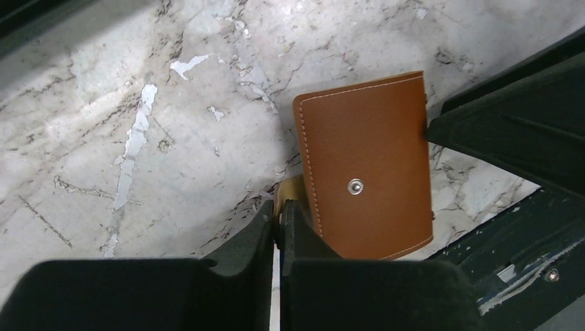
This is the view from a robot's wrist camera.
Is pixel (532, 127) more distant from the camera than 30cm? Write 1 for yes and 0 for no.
0

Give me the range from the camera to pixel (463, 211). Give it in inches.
8in

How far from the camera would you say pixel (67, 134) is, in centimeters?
13cm

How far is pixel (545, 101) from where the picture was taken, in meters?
0.12m

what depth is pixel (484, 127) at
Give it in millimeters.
140mm

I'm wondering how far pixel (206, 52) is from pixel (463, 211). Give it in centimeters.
19cm

